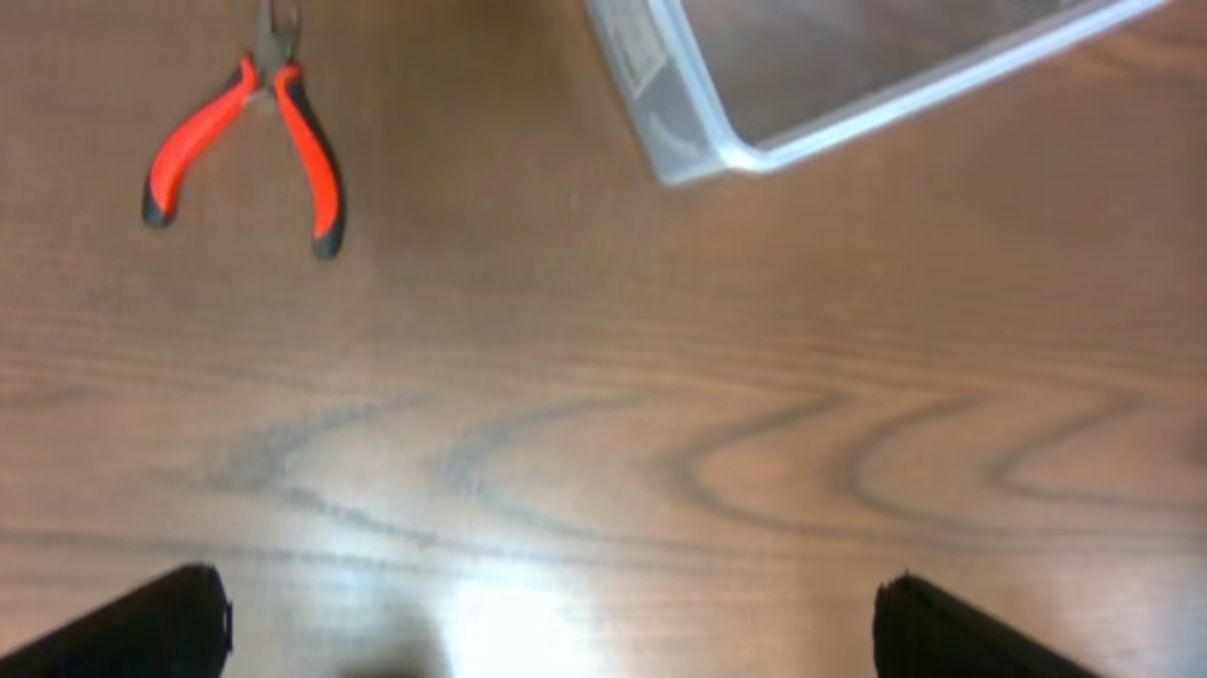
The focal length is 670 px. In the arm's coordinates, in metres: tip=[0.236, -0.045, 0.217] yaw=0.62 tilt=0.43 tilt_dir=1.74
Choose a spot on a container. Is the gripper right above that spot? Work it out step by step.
Container: pixel (761, 81)
Spot straight below the gripper: (456, 407)
Offset right in the image ≈ 0.150 m
Offset up in the image ≈ 0.163 m
Image right, in the arm's axes = (cos(yaw), sin(yaw)) = (cos(0.62), sin(0.62)) = (0.814, 0.581)
Image up, in the arm's axes = (-sin(yaw), cos(yaw)) = (-0.581, 0.814)
Move = offset right · image right + offset up · image up = 0.150 · (0.814, 0.581) + 0.163 · (-0.581, 0.814) = (0.027, 0.220) m
Goal = tip + move = (0.236, -0.045) + (0.027, 0.220) = (0.263, 0.175) m
Length of the move = √(0.027² + 0.220²) = 0.222 m
Lined up (within 0.02 m)? 0.222 ≥ 0.02, so no
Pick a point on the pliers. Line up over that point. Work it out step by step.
Pliers: pixel (268, 72)
Spot straight below the gripper: (456, 407)
Offset right in the image ≈ -0.083 m
Offset up in the image ≈ 0.147 m
Image right, in the arm's axes = (cos(yaw), sin(yaw)) = (cos(0.62), sin(0.62)) = (0.814, 0.581)
Image up, in the arm's axes = (-sin(yaw), cos(yaw)) = (-0.581, 0.814)
Move = offset right · image right + offset up · image up = -0.083 · (0.814, 0.581) + 0.147 · (-0.581, 0.814) = (-0.153, 0.071) m
Goal = tip + move = (0.236, -0.045) + (-0.153, 0.071) = (0.083, 0.026) m
Length of the move = √((-0.153)² + 0.071²) = 0.169 m
Lined up before moving (within 0.02 m)? 0.169 ≥ 0.02, so no
